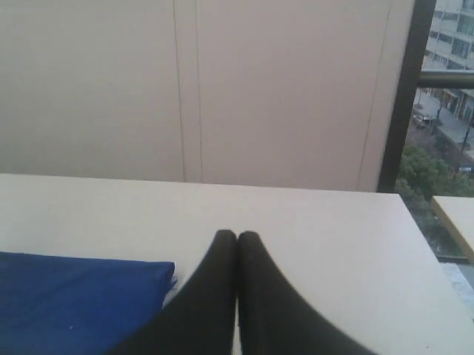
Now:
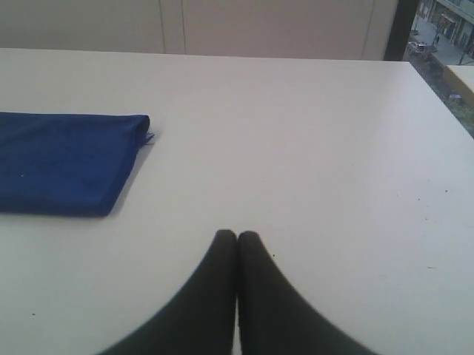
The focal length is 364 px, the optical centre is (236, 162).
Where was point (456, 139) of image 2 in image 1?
[438, 284]
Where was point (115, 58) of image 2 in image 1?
[142, 188]
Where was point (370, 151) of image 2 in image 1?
[363, 298]
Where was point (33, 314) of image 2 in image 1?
out of view
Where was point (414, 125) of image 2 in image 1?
[401, 267]
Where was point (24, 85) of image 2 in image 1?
[67, 221]
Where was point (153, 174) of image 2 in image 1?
hidden
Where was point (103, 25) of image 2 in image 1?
[131, 147]
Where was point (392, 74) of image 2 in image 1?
[383, 207]
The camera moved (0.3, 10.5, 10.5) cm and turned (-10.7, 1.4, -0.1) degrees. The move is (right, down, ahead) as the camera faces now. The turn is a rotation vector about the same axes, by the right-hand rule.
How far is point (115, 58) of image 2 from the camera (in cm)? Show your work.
Same point in image 1: (142, 188)
Lens distortion: small
Without the rotation = (142, 188) rotated by (10.7, -1.4, 0.1) degrees = (132, 120)
Parallax in y = 120 − 58 = 62 px
Pixels from centre = 120 − 162 = -42 px
Depth = (focal length × move down − pixels from centre × move ahead) ÷ parallax = (364 × 10.5 − (-42) × 10.5) ÷ 62 = (3822 − (-441)) ÷ 62 = 4263 ÷ 62 = 68.8 cm
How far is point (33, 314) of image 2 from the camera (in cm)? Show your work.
Same point in image 1: out of view, so can't triangulate
Depth by eye ≈ 27.1 cm
